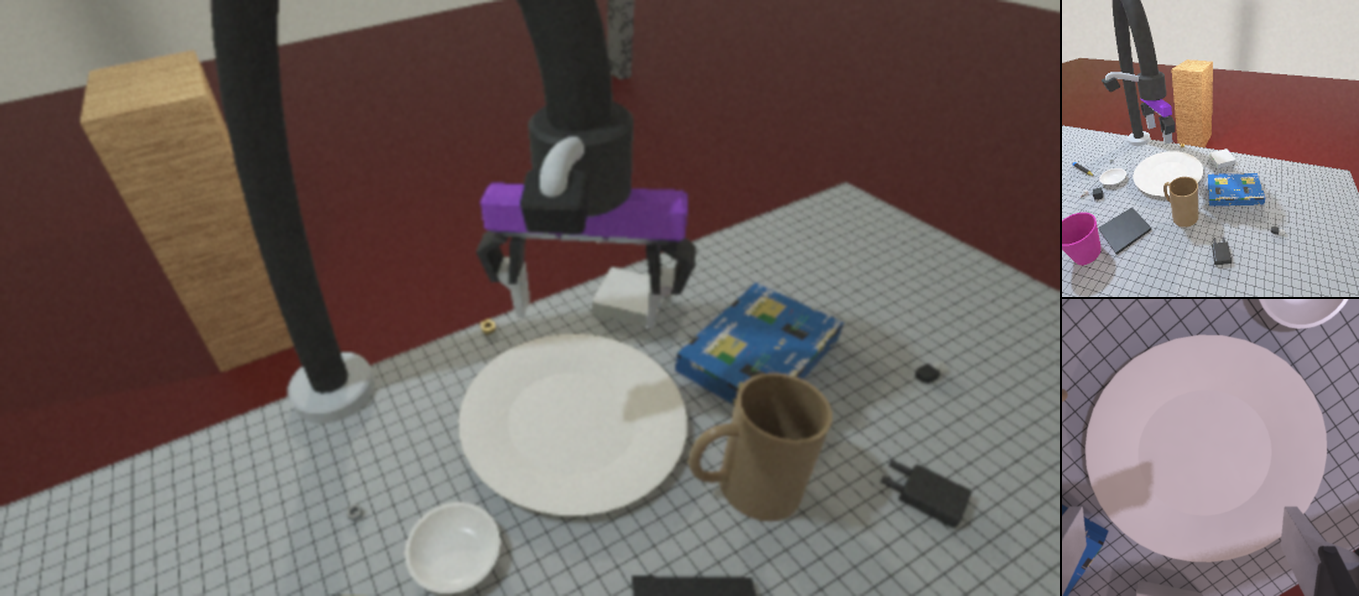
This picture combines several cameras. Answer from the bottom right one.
Input: Based on this photo, what's the distance between the surface at 1319,377 and the plate near 1205,447, in centimetres? Number only.
Output: 12
Input: Estimate the distance from the camera to the plate near 1205,447. Use centimetres. Number only.
Output: 34
Input: For the log: distance between the surface at 1308,501 and the surface at 1094,394, in centimetres? Number only.
Output: 23
Input: What distance separates the surface at 1306,380 from the surface at 1317,443, in centimetres? Number only.
Output: 6
Input: Estimate the distance from the camera to the surface at 1140,404. Use centimetres. Number only.
Output: 31
Input: Compute the norm of the vector from the surface at 1140,404 to the surface at 1231,519. Use centimetres. Number only.
Output: 15
Input: What's the distance to the surface at 1306,380 from the camera position, in centimetres? Number only.
Output: 33
Input: How far back from the lens is the surface at 1317,443, in centimetres? Number only.
Output: 33
